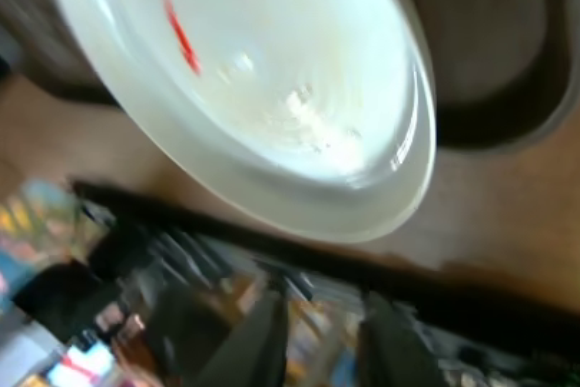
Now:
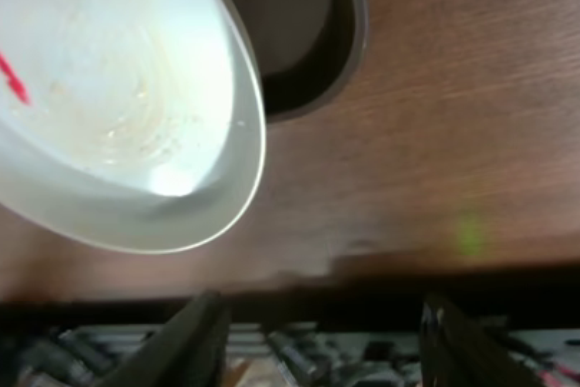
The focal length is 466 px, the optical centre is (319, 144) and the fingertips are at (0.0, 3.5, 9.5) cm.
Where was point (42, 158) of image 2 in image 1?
[202, 119]
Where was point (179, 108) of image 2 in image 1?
[341, 119]
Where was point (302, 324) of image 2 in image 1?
[405, 306]
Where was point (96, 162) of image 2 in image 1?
[249, 137]
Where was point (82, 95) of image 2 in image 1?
[249, 82]
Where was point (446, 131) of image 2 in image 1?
out of view
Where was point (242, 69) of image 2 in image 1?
[418, 108]
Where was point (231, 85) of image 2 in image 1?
[397, 113]
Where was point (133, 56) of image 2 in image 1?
[307, 63]
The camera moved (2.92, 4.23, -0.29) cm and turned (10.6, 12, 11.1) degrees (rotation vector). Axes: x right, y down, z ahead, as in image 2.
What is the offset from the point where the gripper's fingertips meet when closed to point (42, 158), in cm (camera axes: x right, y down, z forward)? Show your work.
In image 1: (202, 119)
Lens distortion: small
With the camera's turn undone = (202, 119) rotated by (-10.6, -12, -11.1) degrees = (95, 242)
Disparity in y = 242 - 158 = 84 px
Pixels from centre = 242 - 144 = 98 px
Depth = (focal length × move down - pixels from centre × move ahead) / disparity = (466 × 4.23 - 98 × (-0.29)) / 84 = (1971.18 - (-28.42)) / 84 = 1999.6 / 84 = 23.8 cm
Right of the camera ≈ -14.3 cm
Down from the camera ≈ 0.7 cm
Offset = (right, down, depth) - fingertips = (-14.3, 0.7, 23.8) - (0.0, 3.5, 9.5) = (-14.3, -2.8, 14.3) cm
If I closed now, would that point be between the fingertips? no
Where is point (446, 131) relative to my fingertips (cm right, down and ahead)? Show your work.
In image 1: out of view, so can't triangulate
Depth by eye ≈ 19.3 cm
Right of the camera = (x - centre x) × depth / focal length = (446 - 319) × 19.3 / 466 = 5.3 cm
Down from the camera = (y - centre y) × depth / focal length = (131 - 144) × 19.3 / 466 = -0.5 cm
Offset = (right, down, depth) - fingertips = (5.3, -0.5, 19.3) - (0.0, 3.5, 9.5) = (5.3, -4.0, 9.8) cm
If I closed now, would that point be between the fingertips? no
